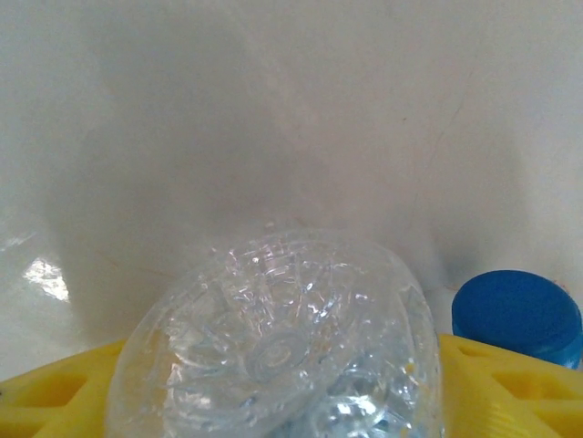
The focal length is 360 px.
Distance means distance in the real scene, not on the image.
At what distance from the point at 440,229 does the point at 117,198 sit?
0.094 meters

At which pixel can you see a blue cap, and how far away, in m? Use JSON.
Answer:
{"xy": [517, 315], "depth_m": 0.092}

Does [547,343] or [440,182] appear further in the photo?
[440,182]

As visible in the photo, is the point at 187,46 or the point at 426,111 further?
the point at 426,111

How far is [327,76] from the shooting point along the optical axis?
0.087 m

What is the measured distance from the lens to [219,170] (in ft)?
0.287

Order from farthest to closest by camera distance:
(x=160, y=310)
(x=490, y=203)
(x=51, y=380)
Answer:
(x=490, y=203)
(x=160, y=310)
(x=51, y=380)

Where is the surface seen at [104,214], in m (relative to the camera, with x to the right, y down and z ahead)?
(-0.044, -0.001, 0.083)

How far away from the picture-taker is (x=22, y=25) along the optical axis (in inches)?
2.62

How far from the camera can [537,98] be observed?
4.23 inches

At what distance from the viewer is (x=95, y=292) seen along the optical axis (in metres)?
0.090

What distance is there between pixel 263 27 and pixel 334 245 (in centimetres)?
5.8

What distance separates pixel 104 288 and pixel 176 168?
0.119ft

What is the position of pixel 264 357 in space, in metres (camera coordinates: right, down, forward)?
(-0.006, 0.030, 0.077)

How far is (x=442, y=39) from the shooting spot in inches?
3.61

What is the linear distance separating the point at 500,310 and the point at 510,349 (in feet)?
0.035

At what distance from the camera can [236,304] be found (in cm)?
8.6

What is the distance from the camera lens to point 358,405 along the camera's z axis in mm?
76
